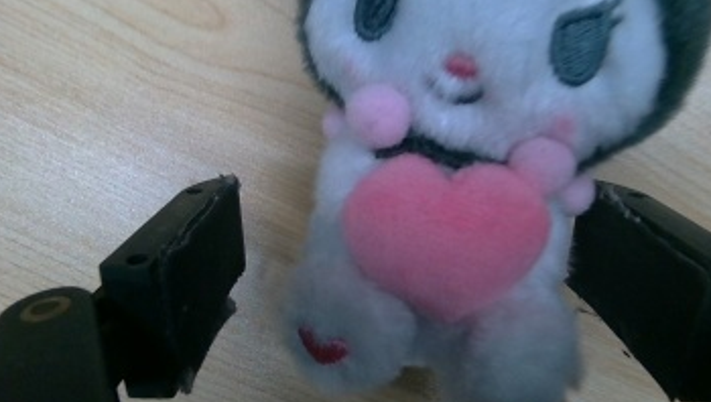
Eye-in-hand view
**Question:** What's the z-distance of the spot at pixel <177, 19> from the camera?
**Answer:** It's 11.2 cm away.

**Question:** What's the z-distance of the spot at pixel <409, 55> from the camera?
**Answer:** It's 6.4 cm away.

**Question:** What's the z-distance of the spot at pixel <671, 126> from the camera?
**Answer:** It's 11.1 cm away.

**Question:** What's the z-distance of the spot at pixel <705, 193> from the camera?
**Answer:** It's 11.3 cm away.

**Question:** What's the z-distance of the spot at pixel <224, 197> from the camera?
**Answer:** It's 8.8 cm away.

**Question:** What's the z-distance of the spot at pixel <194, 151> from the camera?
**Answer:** It's 11.6 cm away.

